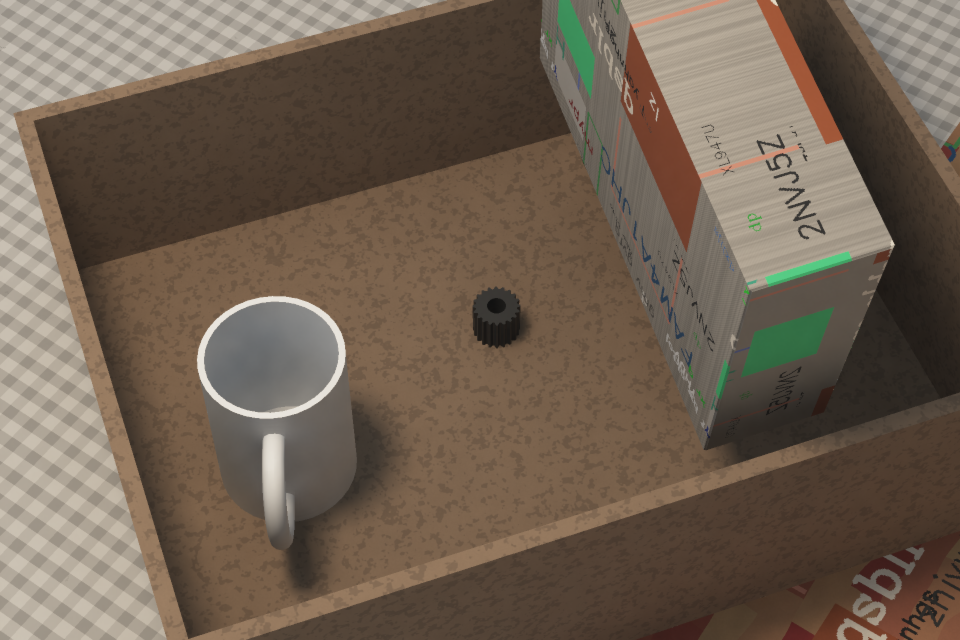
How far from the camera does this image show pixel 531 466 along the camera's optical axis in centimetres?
93.0

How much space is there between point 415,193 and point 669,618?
0.926 ft

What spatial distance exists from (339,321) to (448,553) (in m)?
0.145

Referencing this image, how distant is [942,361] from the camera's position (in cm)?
93.7

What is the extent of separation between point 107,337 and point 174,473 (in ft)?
0.296

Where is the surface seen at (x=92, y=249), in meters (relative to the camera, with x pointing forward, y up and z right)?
(0.991, 0.036, -0.199)

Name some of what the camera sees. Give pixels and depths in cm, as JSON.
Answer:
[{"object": "gear", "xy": [496, 317], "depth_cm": 95.6}, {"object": "box", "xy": [722, 198], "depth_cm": 72.5}]

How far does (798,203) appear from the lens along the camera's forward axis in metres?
0.724

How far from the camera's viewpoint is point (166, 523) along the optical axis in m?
0.912

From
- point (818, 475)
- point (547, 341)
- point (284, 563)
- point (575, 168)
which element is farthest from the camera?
point (575, 168)

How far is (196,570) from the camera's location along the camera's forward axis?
0.897 m

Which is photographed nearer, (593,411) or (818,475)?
(818,475)

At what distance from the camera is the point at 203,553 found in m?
0.903

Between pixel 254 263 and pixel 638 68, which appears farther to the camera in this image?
pixel 254 263

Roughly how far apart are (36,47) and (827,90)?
44.7 centimetres

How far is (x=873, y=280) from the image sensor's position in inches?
29.11

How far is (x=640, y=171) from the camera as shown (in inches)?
32.07

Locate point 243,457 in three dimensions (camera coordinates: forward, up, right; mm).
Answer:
(870, -62, -107)
